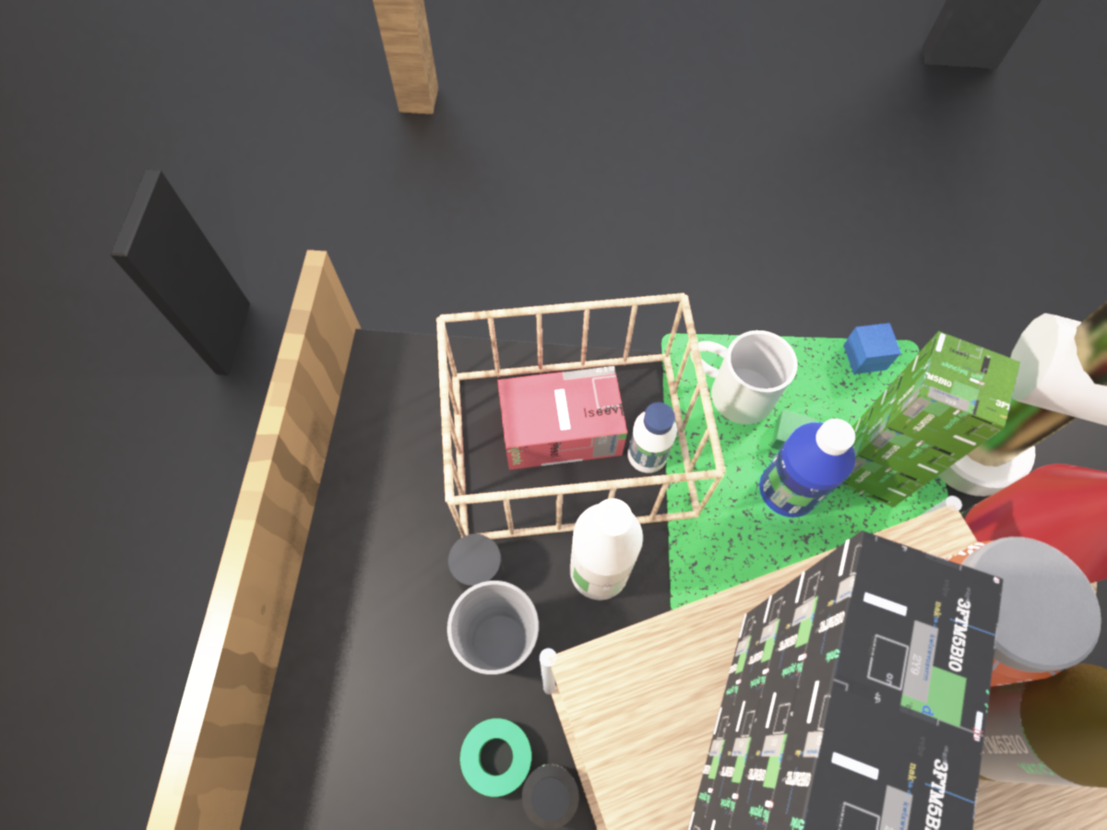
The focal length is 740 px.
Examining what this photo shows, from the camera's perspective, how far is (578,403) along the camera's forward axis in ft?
2.519

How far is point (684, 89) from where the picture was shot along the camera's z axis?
2.333 m

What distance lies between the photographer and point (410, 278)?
203.2cm

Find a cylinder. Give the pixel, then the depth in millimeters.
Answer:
(475, 561), 706 millimeters

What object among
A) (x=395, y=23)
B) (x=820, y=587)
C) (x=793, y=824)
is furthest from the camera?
(x=395, y=23)

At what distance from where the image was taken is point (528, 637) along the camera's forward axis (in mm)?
697

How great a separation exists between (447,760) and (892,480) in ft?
1.676

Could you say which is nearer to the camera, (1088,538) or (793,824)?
(793,824)

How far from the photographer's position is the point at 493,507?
2.590 feet

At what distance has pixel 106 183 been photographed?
2.171 m

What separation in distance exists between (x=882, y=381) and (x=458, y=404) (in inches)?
19.19

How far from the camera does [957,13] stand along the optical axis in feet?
7.257

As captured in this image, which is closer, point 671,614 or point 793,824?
point 793,824

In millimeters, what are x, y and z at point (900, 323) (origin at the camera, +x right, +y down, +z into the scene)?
(930, -246, 1974)

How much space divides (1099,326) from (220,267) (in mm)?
1779

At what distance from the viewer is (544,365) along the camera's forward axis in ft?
2.793

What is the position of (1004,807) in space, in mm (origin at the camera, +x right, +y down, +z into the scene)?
(273, 238, 446)

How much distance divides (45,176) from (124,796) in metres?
1.747
